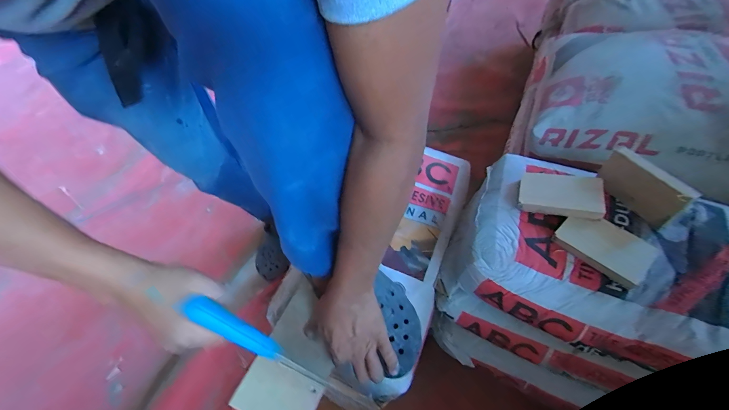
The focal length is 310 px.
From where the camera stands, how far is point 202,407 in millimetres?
804

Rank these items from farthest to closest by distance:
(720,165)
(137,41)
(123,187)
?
1. (123,187)
2. (720,165)
3. (137,41)

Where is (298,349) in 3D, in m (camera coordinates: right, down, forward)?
(-0.106, 0.230, 0.495)

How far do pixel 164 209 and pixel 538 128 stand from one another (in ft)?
4.322

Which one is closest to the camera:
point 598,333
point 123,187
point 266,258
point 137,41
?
point 137,41

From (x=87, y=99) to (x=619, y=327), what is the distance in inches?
33.38

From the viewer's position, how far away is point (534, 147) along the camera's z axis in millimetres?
614

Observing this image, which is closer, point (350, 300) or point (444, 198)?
point (350, 300)

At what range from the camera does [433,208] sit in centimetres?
66.2

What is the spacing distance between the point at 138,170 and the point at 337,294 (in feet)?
4.098

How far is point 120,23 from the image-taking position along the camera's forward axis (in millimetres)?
363

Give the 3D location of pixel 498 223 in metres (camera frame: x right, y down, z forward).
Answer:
(0.226, 0.031, 0.523)

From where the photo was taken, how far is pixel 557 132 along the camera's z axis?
572mm

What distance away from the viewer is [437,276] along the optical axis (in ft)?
1.959

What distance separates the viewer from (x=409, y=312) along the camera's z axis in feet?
1.653

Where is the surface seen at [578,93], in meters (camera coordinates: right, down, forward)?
(0.414, -0.215, 0.602)

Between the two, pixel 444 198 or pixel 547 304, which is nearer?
pixel 547 304

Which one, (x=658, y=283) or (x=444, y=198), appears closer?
(x=658, y=283)

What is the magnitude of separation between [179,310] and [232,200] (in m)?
0.521

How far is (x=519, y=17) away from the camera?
1571 millimetres

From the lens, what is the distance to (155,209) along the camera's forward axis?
1.238 metres

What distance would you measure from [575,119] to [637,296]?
0.997ft

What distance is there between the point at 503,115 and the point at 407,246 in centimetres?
104.7
